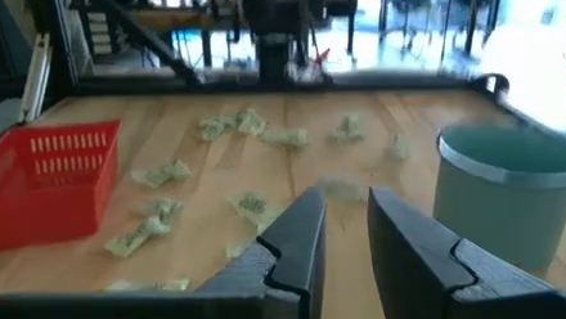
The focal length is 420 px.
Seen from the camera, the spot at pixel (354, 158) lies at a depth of 0.51 m.
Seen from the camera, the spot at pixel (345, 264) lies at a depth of 0.34 m.
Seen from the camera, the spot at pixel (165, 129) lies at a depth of 0.61 m.
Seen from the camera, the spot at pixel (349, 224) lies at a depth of 0.39 m.
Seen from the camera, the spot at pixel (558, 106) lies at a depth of 3.05 m.
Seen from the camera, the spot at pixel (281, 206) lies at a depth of 0.42 m.
